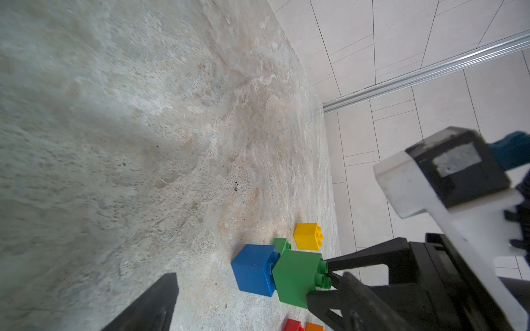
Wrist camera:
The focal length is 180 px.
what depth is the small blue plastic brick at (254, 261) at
Depth: 173 millimeters.
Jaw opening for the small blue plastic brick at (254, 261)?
roughly 38 millimeters
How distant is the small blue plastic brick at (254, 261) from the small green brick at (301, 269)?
My estimate is 42 millimeters.
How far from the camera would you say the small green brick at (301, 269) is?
163 millimeters or so.
